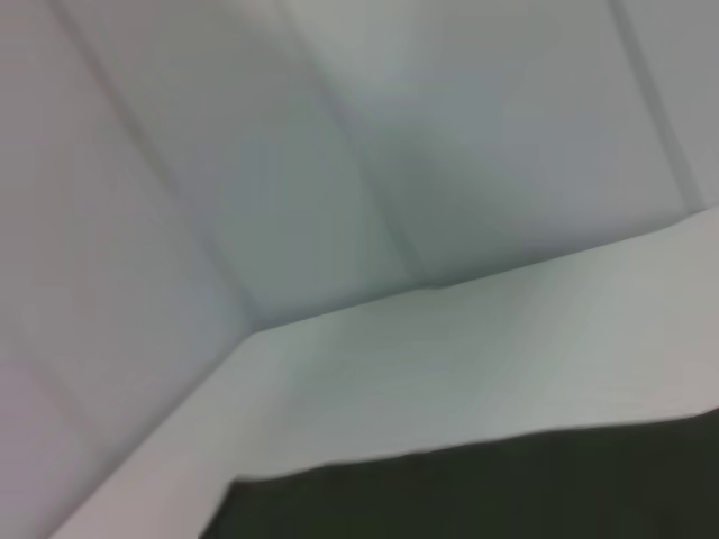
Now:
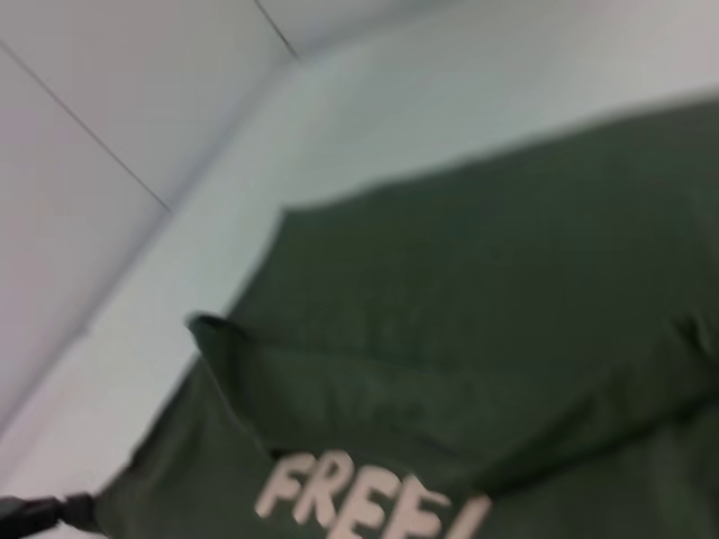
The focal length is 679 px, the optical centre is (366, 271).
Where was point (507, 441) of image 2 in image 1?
out of view
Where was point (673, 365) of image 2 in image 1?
out of view
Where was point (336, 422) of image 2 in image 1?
out of view
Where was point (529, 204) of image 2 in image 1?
[472, 522]
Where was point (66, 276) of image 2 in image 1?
out of view
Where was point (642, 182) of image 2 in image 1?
[579, 515]
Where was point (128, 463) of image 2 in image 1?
out of view
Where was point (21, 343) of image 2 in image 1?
out of view
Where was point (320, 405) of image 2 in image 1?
out of view
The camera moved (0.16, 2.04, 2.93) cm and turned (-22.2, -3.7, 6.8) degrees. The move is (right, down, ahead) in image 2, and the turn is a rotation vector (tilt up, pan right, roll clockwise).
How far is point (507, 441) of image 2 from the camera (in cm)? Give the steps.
Match in image 1: out of view, so can't triangulate
Depth by eye ≈ 38.3 cm
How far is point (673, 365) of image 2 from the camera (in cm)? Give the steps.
Match in image 1: out of view, so can't triangulate
Depth by eye ≈ 35.7 cm
